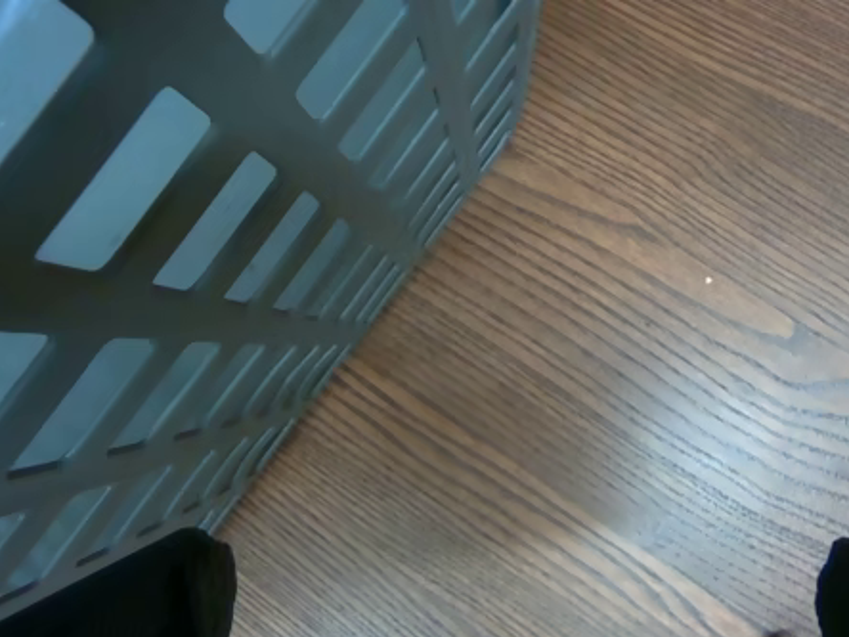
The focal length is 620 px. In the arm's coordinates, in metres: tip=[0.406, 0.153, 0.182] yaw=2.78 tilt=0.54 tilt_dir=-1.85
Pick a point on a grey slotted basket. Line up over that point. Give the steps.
Grey slotted basket: pixel (195, 165)
Spot straight below the gripper: (535, 456)
Gap right in the picture ≈ -0.050 m
Gap up in the picture ≈ 0.061 m
Picture right, in the arm's axes = (cos(yaw), sin(yaw)) = (cos(2.78), sin(2.78)) = (-0.935, 0.354)
Picture up, in the arm's axes = (-sin(yaw), cos(yaw)) = (-0.354, -0.935)
Move = gap right * picture right + gap up * picture up = -0.050 * (-0.935, 0.354) + 0.061 * (-0.354, -0.935) = (0.025, -0.075) m
Target = tip + move = (0.406, 0.153) + (0.025, -0.075) = (0.431, 0.078) m
Distance to move = sqrt(0.025^2 + (-0.075)^2) = 0.079 m
Already lined up (within 0.02 m)? 0.079 >= 0.02, so no
